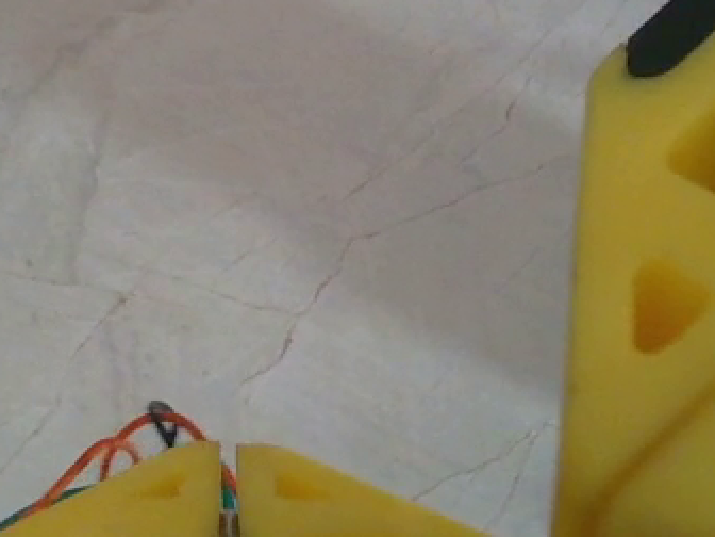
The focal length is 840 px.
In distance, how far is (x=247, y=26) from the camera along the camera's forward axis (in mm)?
315

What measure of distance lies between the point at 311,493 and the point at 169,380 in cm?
17.9

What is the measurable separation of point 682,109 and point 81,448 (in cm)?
20.8

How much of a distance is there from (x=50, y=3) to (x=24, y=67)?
31mm

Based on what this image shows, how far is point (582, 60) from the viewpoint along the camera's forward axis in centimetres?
36.7

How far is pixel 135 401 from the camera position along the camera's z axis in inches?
9.67

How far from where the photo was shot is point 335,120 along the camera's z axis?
0.311 m

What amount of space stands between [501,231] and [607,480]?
0.268 meters

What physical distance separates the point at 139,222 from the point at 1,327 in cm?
5.6

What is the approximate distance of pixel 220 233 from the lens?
0.277 metres

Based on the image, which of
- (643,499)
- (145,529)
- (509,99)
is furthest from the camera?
(509,99)

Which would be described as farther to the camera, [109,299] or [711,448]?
[109,299]

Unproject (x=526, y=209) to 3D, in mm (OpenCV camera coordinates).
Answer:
(62, -23, 325)

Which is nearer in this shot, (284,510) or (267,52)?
(284,510)

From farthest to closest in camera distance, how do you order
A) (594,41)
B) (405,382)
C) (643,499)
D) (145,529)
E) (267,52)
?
(594,41)
(267,52)
(405,382)
(145,529)
(643,499)

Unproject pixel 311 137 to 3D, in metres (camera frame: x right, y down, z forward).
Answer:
(-0.017, -0.048, 0.305)

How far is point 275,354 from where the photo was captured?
26.7 centimetres

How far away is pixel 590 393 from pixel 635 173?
0.018 m

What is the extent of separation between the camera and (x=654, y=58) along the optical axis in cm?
7.0

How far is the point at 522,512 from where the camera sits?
27.6 cm

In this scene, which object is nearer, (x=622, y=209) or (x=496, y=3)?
(x=622, y=209)

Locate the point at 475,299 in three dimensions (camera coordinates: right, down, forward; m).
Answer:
(0.040, 0.010, 0.301)

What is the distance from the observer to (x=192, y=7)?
1.016ft
